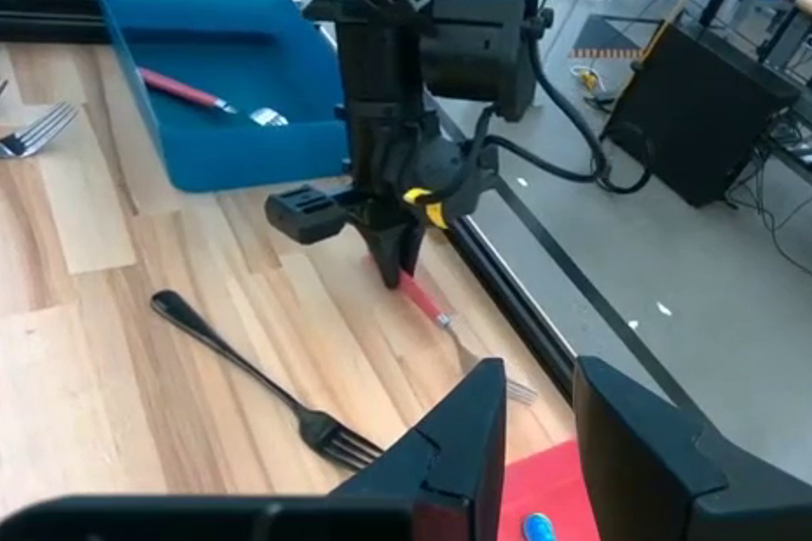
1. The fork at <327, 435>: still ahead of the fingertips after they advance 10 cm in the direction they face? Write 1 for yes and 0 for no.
1
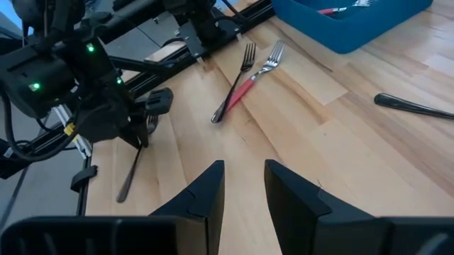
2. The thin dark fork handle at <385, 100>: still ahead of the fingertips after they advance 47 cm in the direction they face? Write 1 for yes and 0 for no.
0
